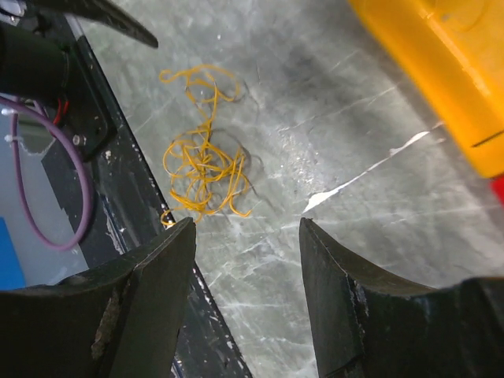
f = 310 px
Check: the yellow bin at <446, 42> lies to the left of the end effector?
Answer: No.
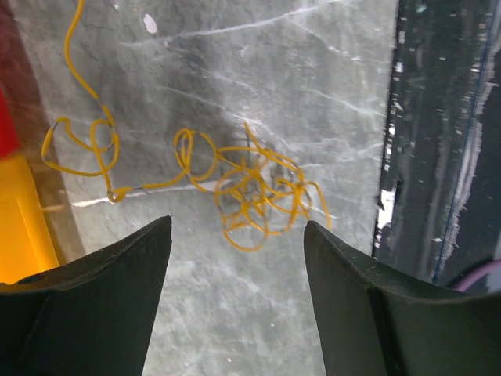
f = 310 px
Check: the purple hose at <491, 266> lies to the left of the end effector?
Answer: No.
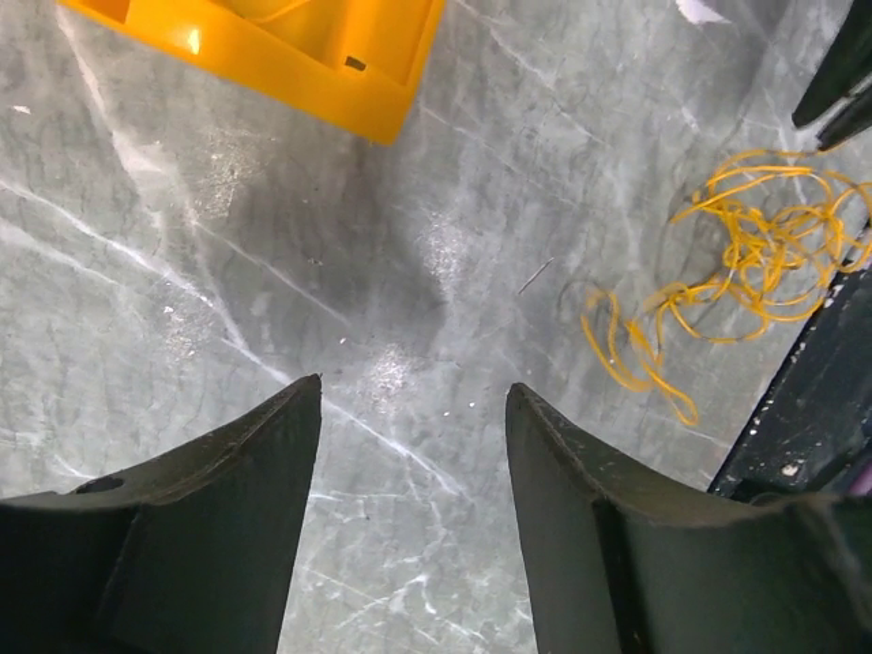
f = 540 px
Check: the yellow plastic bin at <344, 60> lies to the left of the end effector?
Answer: Yes.
